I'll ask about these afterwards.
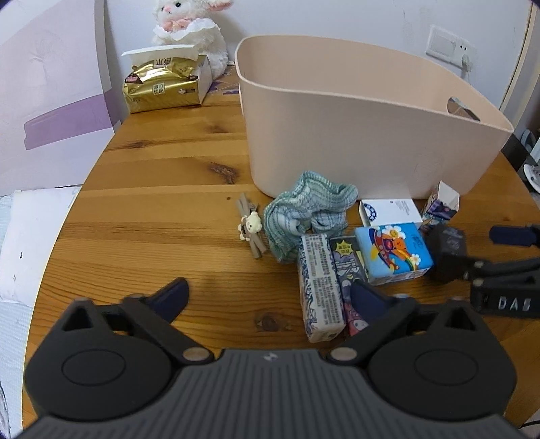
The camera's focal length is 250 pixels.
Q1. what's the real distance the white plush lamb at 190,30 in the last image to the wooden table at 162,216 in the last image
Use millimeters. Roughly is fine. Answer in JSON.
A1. {"value_mm": 342}

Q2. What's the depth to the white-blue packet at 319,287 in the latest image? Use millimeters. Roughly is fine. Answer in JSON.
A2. {"value_mm": 143}

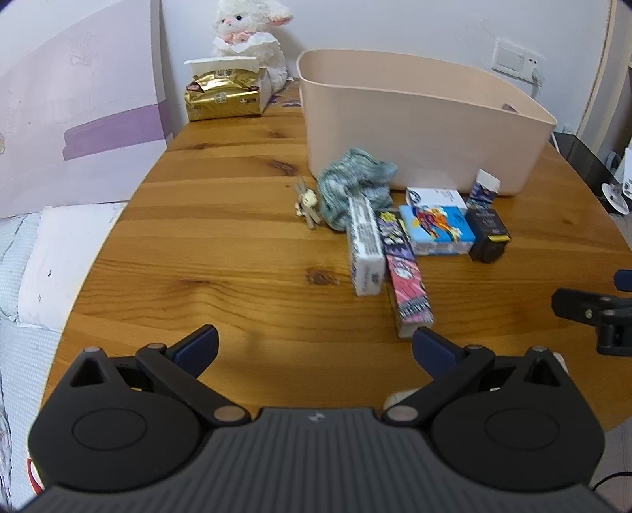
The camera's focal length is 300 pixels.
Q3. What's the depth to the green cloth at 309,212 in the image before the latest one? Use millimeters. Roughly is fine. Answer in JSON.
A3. {"value_mm": 164}

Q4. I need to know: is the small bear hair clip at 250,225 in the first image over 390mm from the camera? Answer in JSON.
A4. {"value": false}

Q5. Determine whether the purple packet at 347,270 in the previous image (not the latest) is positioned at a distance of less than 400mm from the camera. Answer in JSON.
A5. {"value": true}

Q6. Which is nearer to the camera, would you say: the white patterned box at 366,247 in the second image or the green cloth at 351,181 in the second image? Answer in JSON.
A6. {"value": "white patterned box"}

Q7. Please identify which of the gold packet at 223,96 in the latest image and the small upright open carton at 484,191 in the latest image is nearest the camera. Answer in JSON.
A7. {"value": "small upright open carton"}

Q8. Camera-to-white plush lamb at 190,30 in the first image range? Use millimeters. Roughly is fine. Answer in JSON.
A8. {"value_mm": 330}

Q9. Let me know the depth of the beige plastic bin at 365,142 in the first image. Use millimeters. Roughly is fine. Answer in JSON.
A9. {"value_mm": 170}

